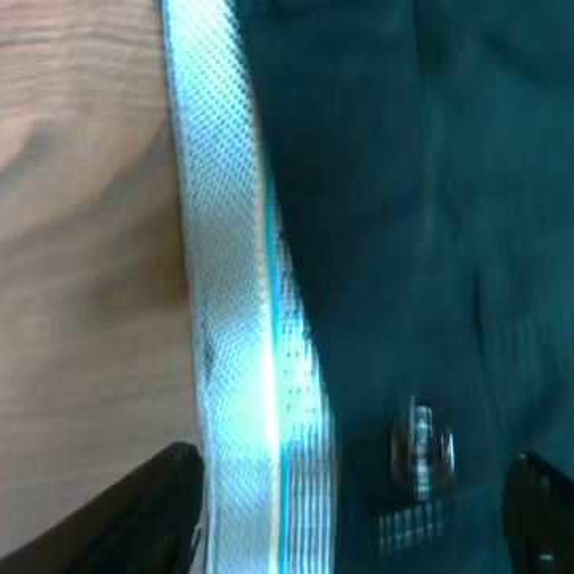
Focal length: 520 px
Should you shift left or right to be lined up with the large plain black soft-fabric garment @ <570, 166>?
Looks like right.
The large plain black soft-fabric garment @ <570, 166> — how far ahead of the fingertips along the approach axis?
6.8cm along the approach axis.
